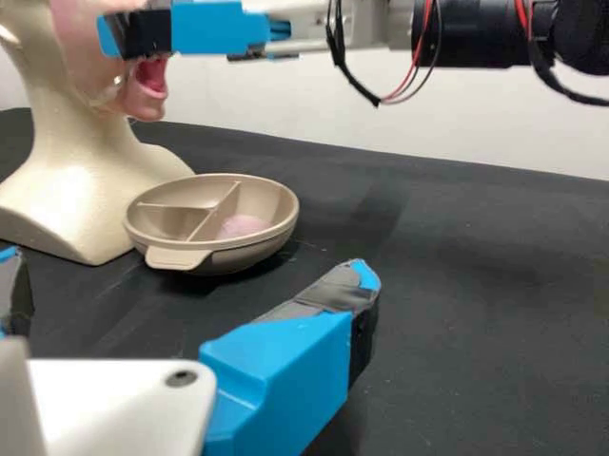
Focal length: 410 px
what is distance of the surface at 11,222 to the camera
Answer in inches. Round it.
~17 inches

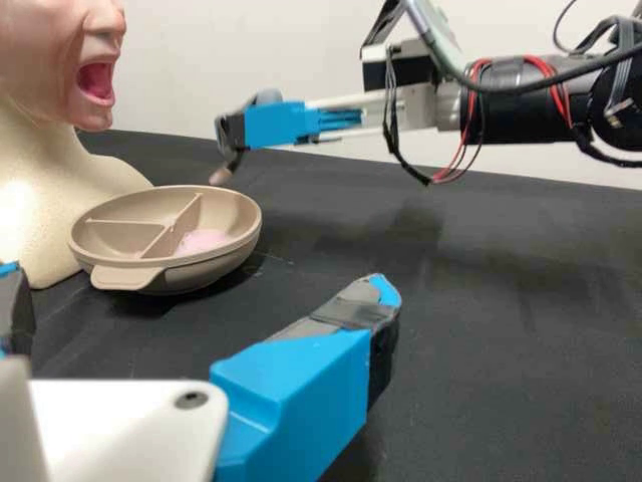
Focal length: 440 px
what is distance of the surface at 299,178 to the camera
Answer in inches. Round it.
~25 inches

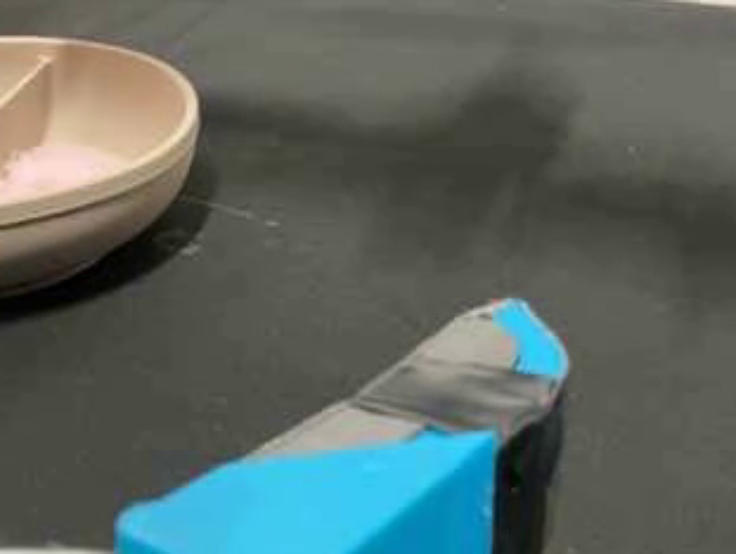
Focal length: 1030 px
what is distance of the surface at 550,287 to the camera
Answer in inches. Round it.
~15 inches

